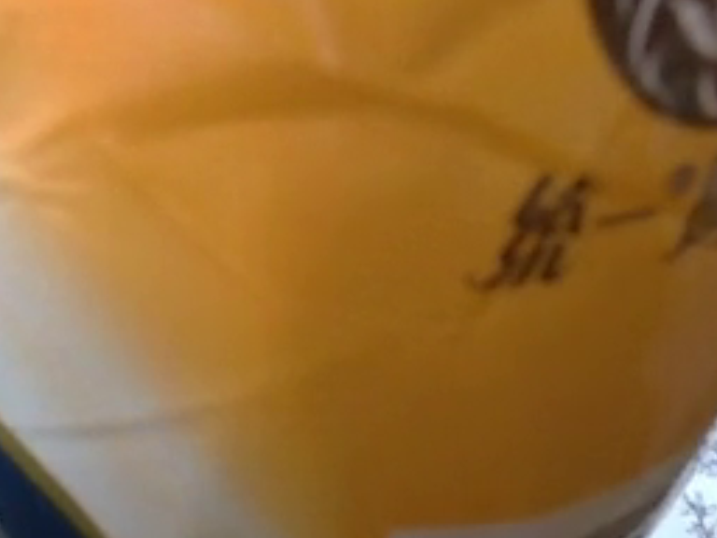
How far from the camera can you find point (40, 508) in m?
0.059

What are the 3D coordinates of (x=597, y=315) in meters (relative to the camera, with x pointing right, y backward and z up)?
(0.011, -0.051, -0.002)

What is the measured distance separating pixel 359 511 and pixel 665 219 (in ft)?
0.065

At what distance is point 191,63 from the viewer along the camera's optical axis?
4.5 cm

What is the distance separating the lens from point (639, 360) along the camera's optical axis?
0.053 metres

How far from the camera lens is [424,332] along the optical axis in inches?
1.93

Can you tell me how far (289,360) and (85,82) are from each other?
15mm

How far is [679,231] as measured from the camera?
50mm

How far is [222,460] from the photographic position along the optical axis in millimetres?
52

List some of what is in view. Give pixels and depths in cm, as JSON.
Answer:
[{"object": "bottle", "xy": [351, 177], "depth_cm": 4.6}]

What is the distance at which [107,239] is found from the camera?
0.160 ft

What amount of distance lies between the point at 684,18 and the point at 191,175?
0.021 meters

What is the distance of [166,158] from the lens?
0.153 feet

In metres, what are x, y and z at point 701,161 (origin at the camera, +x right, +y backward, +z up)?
(0.015, -0.049, 0.005)
